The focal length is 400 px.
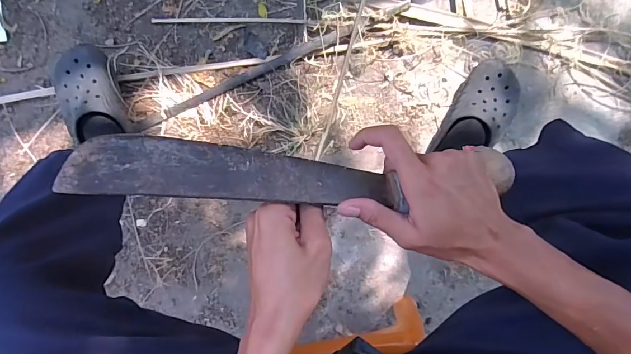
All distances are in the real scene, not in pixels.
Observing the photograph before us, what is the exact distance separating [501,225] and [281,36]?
677mm

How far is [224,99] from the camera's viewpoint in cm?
84.3

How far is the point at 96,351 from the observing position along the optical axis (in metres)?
0.37

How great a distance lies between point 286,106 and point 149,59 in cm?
31.7

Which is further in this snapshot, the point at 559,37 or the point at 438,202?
the point at 559,37

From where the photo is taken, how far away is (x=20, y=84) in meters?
0.87

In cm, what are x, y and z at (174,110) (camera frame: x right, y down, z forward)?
(-30.0, -14.2, 84.5)

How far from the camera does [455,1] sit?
882mm

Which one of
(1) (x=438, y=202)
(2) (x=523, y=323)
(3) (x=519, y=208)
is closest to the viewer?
(1) (x=438, y=202)

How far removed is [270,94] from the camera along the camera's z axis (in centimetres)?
84.4

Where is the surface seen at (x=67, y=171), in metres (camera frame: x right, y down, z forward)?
(-0.172, -0.004, 0.276)

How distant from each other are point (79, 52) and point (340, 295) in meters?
0.71

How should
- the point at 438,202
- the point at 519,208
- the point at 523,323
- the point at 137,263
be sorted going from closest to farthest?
1. the point at 438,202
2. the point at 523,323
3. the point at 519,208
4. the point at 137,263

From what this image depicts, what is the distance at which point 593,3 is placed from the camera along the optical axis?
873 mm

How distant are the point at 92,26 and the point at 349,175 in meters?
0.81

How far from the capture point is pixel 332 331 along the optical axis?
0.82 meters

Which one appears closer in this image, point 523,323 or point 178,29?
point 523,323

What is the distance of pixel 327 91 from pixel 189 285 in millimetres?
503

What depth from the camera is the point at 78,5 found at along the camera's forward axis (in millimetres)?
883

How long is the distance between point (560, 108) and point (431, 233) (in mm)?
719

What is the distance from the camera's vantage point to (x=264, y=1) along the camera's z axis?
0.89 meters

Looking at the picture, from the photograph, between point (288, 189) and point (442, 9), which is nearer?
point (288, 189)

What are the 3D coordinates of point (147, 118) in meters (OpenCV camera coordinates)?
(-0.355, -0.123, 0.841)
